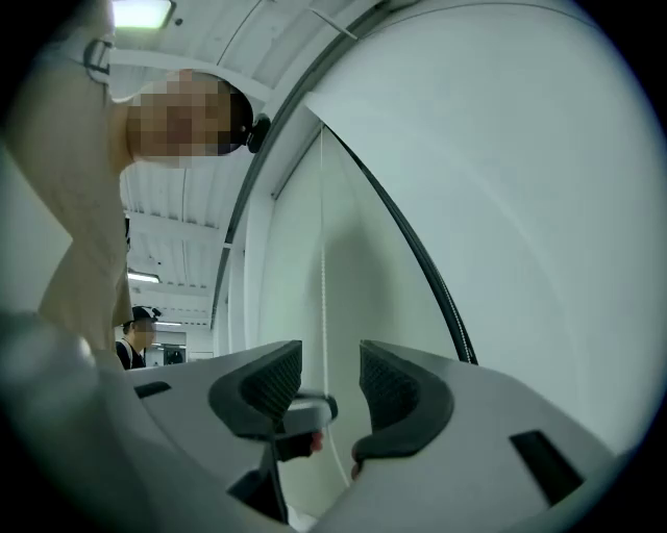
[INFO] further back: the spot at pixel [232, 163] or the spot at pixel [241, 223]: the spot at pixel [241, 223]
[INFO] viewer distance to the spot at pixel [221, 238]: 1.73 m
[INFO] the spot at pixel [288, 120] vs the spot at pixel [207, 335] closest: the spot at pixel [288, 120]
